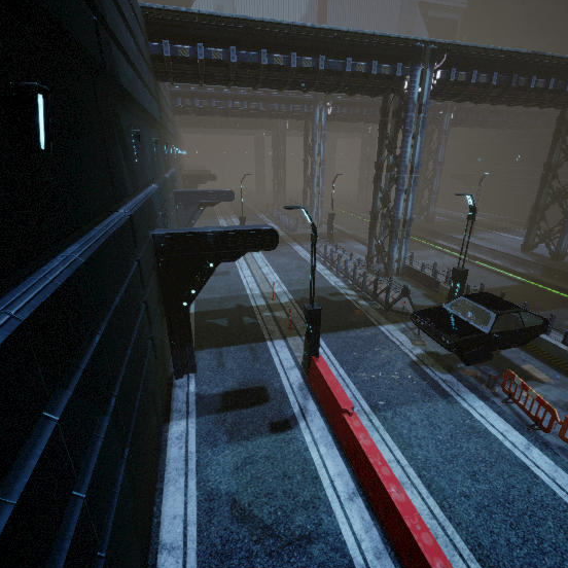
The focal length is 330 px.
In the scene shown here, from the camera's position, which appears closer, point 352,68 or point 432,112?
point 352,68

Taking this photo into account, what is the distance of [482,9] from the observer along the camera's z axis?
55854 millimetres

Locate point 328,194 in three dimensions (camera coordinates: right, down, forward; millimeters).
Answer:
(8813, -17245, 64161)

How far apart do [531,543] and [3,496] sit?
8631 mm

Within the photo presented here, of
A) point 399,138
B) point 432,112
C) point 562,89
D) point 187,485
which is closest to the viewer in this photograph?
point 187,485

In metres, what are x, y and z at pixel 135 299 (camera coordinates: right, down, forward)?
(-2.80, 0.31, 6.35)

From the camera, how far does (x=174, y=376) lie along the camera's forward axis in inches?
445

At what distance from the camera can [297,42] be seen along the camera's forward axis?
14.7 metres

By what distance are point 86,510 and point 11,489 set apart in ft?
4.27

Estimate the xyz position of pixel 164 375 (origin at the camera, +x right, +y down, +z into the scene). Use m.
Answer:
(-3.73, 2.85, 10.37)

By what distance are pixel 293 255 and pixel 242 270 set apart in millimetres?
4856

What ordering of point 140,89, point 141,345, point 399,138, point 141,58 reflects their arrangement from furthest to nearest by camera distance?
point 399,138 → point 141,58 → point 140,89 → point 141,345

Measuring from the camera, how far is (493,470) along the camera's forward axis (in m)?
7.66

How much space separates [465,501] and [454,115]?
36.9 metres

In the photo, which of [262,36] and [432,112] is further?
[432,112]

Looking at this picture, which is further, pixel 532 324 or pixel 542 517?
pixel 532 324

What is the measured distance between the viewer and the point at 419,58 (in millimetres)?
16293

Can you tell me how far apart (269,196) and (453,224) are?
114 ft

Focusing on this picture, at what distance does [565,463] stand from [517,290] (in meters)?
16.4

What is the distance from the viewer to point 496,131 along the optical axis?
138 ft

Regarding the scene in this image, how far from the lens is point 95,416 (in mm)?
3669

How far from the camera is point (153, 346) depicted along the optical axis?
795 cm

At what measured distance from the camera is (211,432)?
8940 millimetres
